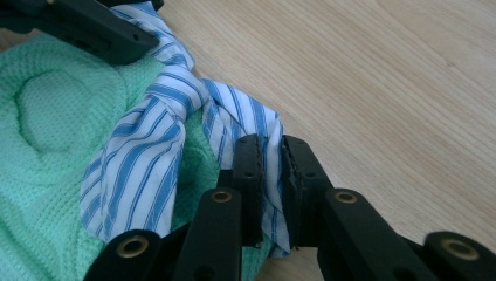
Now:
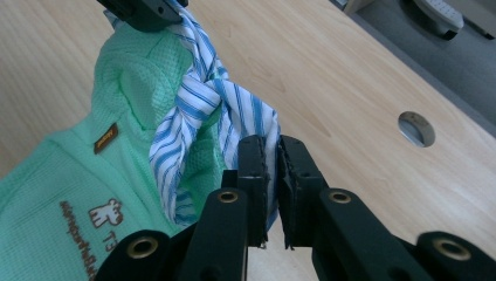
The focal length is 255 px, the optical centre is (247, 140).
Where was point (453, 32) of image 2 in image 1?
out of view
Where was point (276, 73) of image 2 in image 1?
out of view
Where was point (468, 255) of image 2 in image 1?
on the gripper
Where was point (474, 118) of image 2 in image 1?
out of view
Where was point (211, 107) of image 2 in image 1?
moved
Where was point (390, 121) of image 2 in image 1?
out of view
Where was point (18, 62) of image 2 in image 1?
out of view
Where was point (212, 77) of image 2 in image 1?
moved
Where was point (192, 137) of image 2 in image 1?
moved
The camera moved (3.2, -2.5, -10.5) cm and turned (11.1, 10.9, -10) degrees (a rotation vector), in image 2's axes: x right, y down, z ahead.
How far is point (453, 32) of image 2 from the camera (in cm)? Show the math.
In image 1: out of view, so can't triangulate
Depth ≈ 128.3 cm
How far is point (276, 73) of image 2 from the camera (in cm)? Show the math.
In image 1: out of view, so can't triangulate
Depth ≈ 30.0 cm
